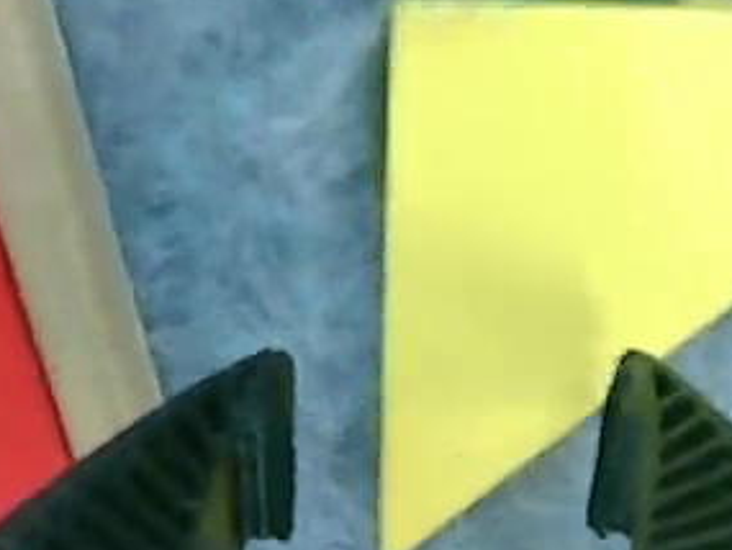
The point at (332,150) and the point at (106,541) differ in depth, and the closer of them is the point at (106,541).
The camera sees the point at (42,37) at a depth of 12 centimetres.
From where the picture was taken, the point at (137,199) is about 13 centimetres away.
